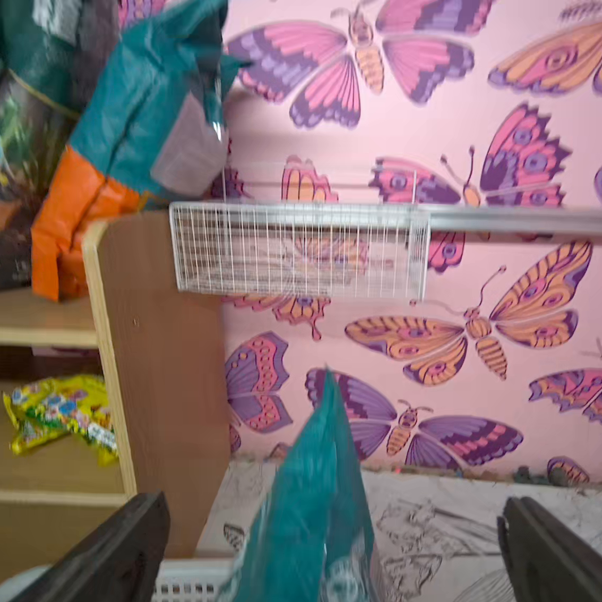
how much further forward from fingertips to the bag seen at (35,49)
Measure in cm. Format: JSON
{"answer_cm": 27}
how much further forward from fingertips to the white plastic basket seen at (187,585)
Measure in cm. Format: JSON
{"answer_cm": 12}
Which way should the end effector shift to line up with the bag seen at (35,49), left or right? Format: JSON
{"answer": "left"}
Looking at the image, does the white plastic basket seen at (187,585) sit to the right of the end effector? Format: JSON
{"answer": false}
